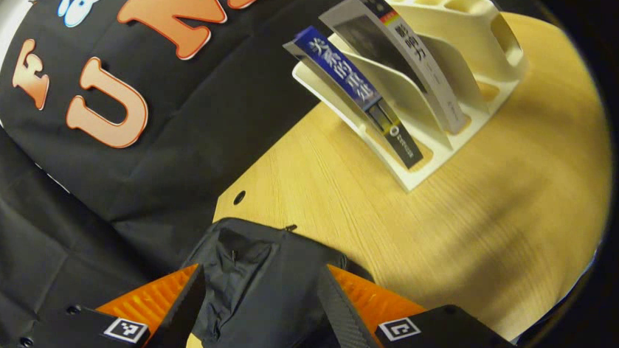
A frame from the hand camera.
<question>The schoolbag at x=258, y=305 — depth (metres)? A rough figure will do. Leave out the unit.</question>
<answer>0.30</answer>
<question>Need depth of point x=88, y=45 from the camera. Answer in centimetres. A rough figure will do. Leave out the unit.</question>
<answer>36</answer>
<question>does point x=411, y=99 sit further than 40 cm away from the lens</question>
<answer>No</answer>
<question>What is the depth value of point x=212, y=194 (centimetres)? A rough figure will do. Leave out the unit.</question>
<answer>84</answer>
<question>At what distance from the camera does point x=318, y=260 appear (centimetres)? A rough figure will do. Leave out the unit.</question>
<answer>30</answer>
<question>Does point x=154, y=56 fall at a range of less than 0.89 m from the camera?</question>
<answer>Yes</answer>
